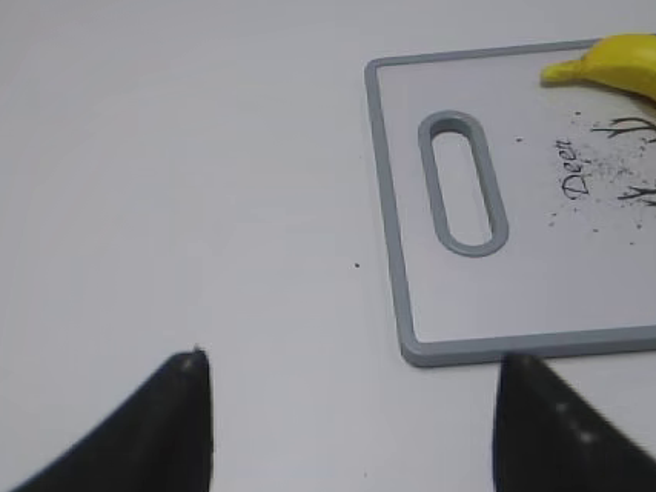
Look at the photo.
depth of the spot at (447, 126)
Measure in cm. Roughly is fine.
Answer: ~47 cm.
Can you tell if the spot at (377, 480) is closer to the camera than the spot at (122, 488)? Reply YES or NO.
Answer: NO.
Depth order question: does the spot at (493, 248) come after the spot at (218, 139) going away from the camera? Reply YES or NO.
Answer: NO.
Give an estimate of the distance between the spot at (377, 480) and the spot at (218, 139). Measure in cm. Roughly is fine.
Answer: ~24 cm.
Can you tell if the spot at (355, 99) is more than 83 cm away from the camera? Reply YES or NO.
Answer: NO.
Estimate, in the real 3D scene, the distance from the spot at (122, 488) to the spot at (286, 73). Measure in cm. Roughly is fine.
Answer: ~45 cm.
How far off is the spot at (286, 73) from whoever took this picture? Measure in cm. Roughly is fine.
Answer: ~51 cm.
